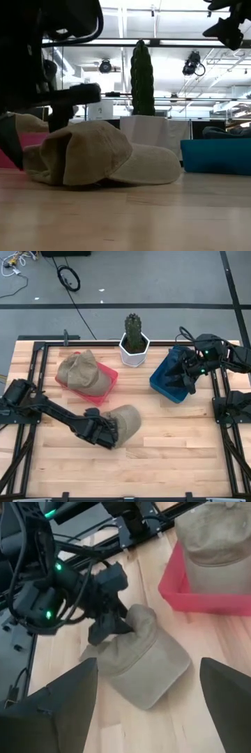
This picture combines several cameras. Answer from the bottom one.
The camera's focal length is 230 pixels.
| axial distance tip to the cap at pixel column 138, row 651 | 26.8 cm. |
